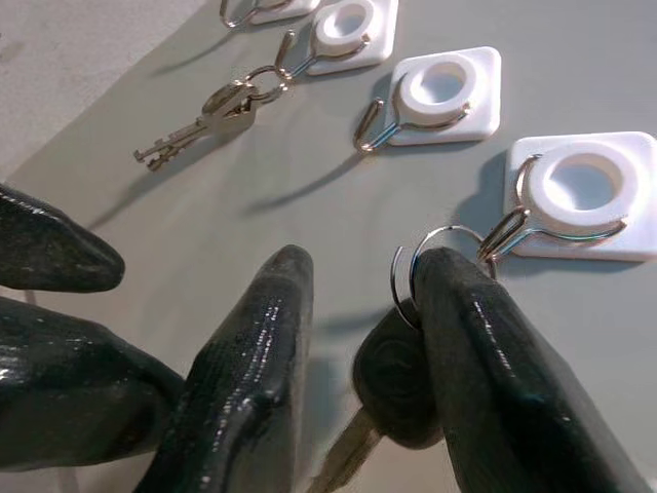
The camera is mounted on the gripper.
[request] Looking at this photo, what's the depth of pixel (476,72) in m?
[reply] 0.148 m
[request] How far do you reckon pixel (476,72) is from pixel (166,309) in m?
[reply] 0.151 m
[request] distance camera pixel (363,418)
Report lengths in m.
[reply] 0.108 m
[request] Which is farther out, pixel (27,122) or pixel (166,309)?
[reply] pixel (27,122)
[request] Say the depth of pixel (103,363). Report lengths in m.
[reply] 0.079 m
[request] Estimate the distance that separates pixel (448,100) and pixel (363,418). Report lengths in m.
[reply] 0.113 m
